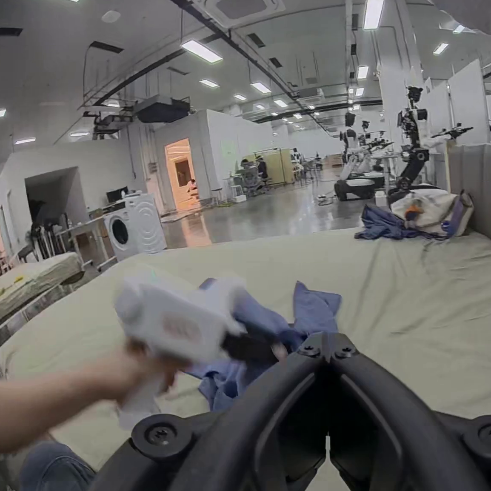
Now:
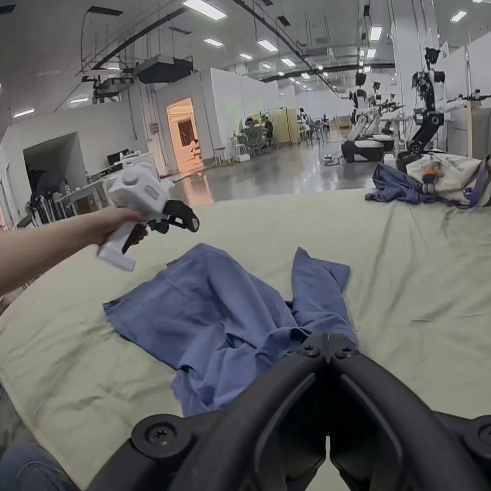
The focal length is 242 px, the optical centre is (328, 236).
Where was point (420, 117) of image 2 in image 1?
[407, 154]
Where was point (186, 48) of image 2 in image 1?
[183, 89]
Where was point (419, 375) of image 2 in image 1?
[396, 372]
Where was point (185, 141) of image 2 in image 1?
[183, 182]
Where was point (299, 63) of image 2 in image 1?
[291, 103]
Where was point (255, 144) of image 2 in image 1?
[251, 185]
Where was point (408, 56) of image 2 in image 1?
[394, 93]
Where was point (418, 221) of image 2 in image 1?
[399, 255]
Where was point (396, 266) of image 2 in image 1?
[379, 292]
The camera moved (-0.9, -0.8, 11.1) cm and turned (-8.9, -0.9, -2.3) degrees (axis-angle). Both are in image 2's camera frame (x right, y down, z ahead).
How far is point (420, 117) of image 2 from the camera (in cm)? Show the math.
Same point in image 1: (407, 154)
Lens distortion: too large to triangulate
Estimated depth ≈ 228.3 cm
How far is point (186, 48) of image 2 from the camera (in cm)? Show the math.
Same point in image 1: (183, 89)
Lens distortion: too large to triangulate
Estimated depth ≈ 498.1 cm
